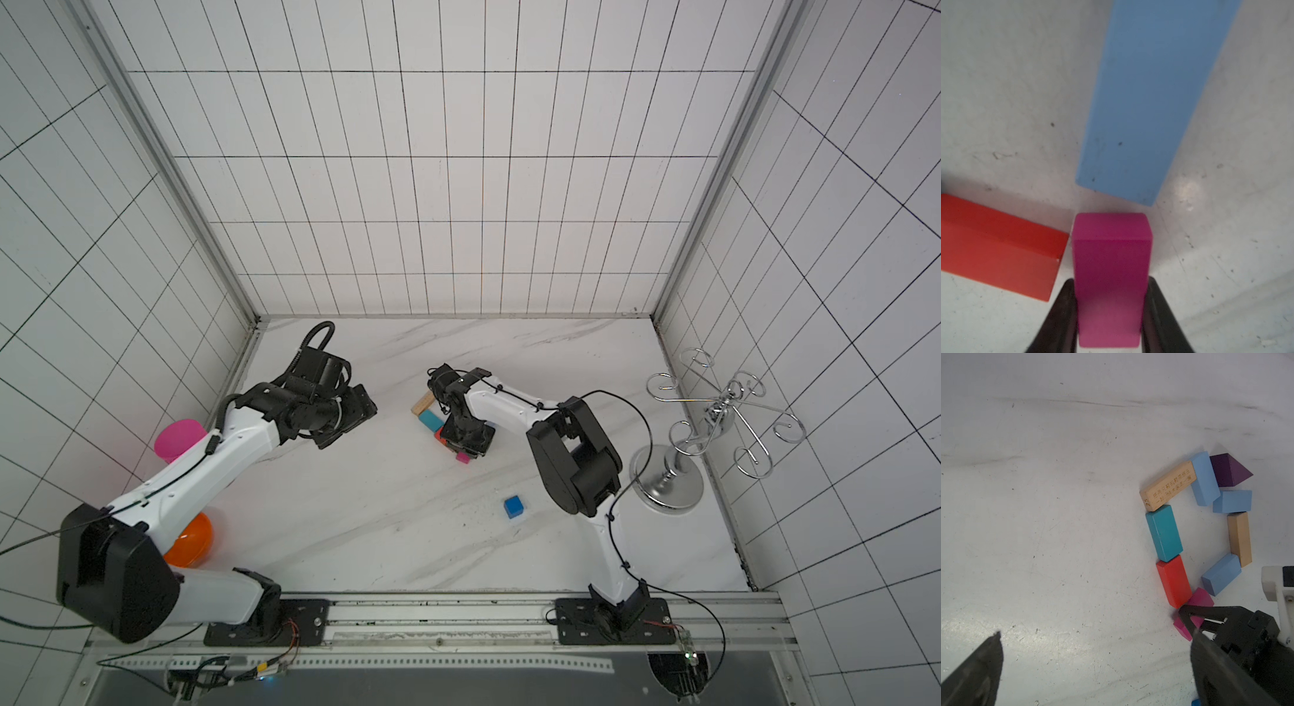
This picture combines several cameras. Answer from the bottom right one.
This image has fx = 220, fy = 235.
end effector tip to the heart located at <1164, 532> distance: 0.20 metres.
